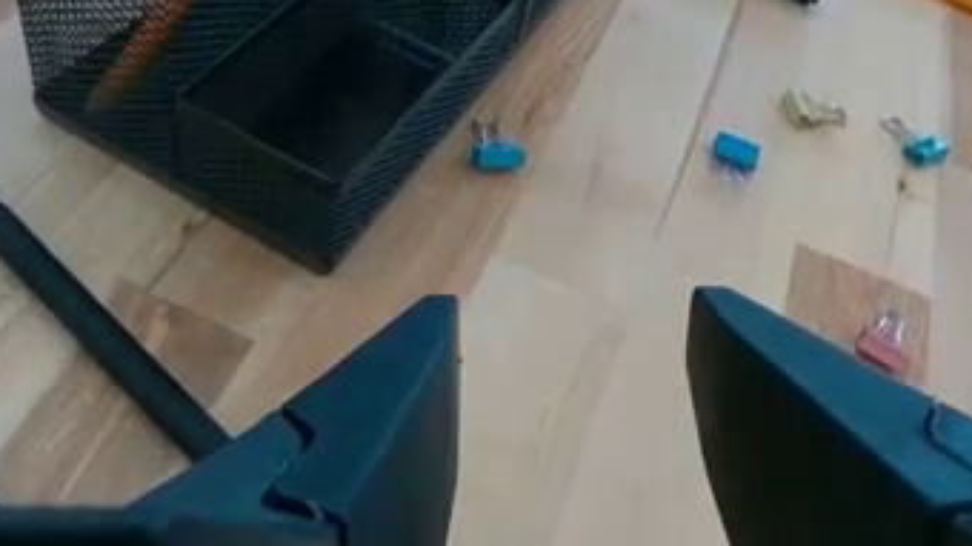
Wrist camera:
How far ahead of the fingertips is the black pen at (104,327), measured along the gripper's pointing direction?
about 0.102m
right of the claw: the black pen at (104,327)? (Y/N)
N
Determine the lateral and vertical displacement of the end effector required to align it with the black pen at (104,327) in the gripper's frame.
0.106m left / 0.056m down
